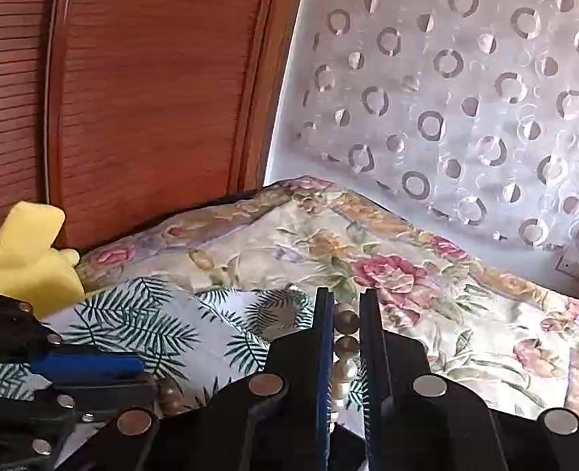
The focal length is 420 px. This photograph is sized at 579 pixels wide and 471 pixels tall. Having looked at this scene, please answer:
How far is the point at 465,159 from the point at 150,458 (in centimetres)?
211.0

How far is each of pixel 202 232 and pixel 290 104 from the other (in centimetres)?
147.6

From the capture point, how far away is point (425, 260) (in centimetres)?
132.4

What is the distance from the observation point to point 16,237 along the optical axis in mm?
619

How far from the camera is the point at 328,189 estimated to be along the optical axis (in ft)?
5.112

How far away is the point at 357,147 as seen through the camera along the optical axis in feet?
7.384

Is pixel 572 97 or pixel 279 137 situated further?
pixel 279 137

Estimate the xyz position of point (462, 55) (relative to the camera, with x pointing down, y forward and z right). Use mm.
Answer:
(-858, 1773, 818)

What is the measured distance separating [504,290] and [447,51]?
122.8 centimetres

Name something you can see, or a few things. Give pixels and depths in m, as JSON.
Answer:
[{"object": "red wooden wardrobe", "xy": [39, 9], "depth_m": 0.702}]

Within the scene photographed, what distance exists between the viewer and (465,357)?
93.6cm

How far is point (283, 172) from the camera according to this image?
2551 mm

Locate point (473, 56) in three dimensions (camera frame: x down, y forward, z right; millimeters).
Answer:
(-848, 1744, 860)

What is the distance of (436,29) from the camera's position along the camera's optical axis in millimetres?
1798

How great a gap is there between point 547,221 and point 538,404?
4.244 ft

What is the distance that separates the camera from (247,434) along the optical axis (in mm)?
71

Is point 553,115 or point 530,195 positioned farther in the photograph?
point 530,195

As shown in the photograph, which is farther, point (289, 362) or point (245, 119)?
point (245, 119)
